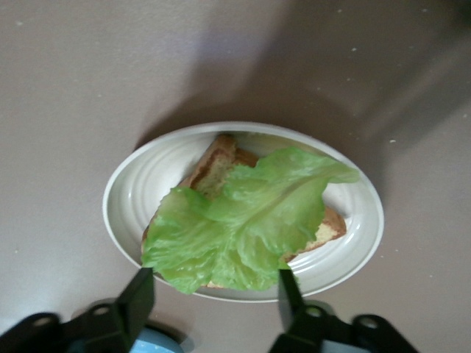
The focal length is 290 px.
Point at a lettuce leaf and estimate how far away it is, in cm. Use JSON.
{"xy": [229, 240], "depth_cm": 16.0}
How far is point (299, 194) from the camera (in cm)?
15.0
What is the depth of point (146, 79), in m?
0.16
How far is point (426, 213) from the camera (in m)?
0.21
